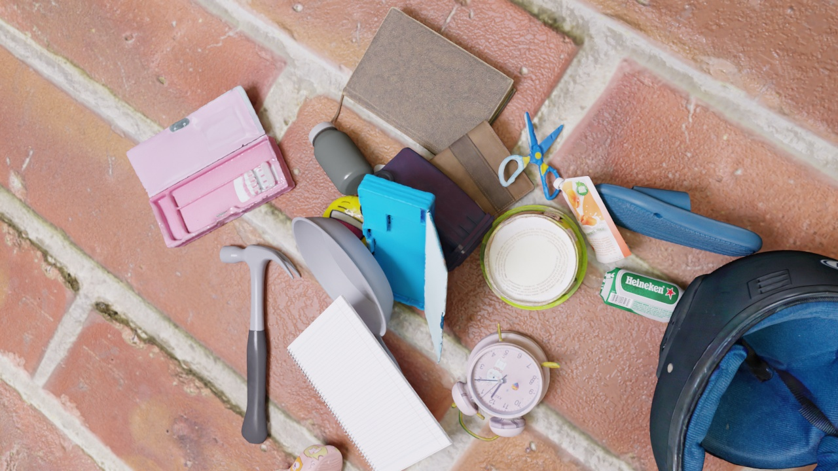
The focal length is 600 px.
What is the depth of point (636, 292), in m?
0.763
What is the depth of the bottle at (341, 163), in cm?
87.4
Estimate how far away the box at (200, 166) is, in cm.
94.0
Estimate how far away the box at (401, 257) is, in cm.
77.0
